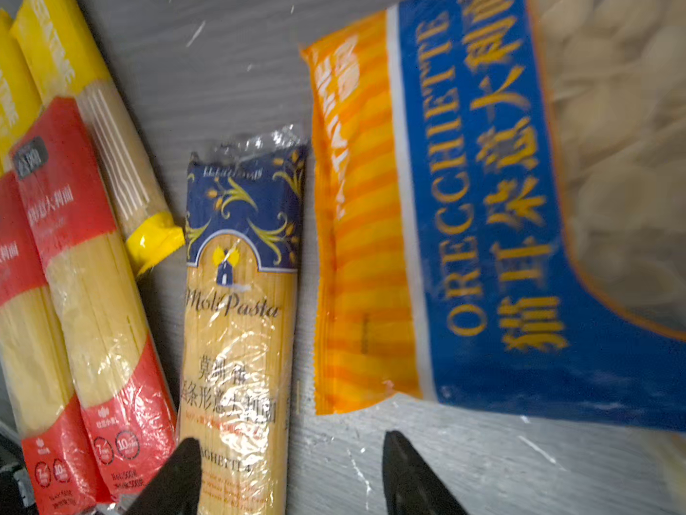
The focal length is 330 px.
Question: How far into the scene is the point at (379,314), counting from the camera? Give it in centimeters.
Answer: 13.8 centimeters

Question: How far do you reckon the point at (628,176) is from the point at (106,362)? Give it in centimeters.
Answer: 29.6 centimeters

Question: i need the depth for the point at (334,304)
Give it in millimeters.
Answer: 163 millimeters

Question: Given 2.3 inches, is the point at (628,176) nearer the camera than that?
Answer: no

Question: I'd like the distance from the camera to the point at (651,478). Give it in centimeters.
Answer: 15.5 centimeters

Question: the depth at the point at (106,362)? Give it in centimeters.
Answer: 21.9 centimeters

